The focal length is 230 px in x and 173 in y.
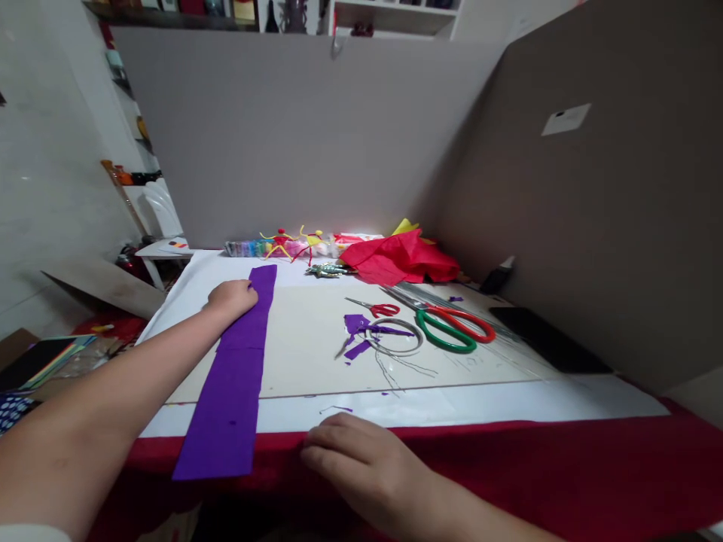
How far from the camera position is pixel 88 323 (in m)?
1.003

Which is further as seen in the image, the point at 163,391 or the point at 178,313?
the point at 178,313

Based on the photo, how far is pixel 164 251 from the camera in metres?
1.254

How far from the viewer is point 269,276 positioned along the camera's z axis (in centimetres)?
51.0

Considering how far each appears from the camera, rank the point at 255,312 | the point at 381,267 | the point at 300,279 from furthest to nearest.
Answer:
the point at 381,267 > the point at 300,279 > the point at 255,312

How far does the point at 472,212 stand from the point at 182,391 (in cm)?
81.9

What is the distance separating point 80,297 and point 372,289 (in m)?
1.611

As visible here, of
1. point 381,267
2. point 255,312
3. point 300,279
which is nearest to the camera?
point 255,312

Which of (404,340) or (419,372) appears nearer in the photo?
(419,372)

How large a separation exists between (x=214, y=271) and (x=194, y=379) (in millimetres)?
362

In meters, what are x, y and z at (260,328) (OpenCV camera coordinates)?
(-0.164, 0.126, 0.359)

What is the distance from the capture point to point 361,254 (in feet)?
2.056

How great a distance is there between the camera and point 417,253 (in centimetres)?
63.8

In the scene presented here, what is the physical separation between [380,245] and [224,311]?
44.2 cm

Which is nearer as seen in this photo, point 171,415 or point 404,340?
point 171,415

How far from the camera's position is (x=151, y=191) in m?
1.359

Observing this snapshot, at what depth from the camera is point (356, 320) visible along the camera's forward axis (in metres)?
0.415

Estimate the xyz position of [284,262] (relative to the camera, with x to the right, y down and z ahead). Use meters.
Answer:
(-0.216, -0.032, 0.633)

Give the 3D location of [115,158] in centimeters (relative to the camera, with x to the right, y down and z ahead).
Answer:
(-169.5, -105.4, 131.7)

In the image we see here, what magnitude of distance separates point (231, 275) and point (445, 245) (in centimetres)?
61.9

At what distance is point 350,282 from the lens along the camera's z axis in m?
0.554

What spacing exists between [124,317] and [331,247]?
149.2 cm

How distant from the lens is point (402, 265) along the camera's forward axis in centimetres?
62.9
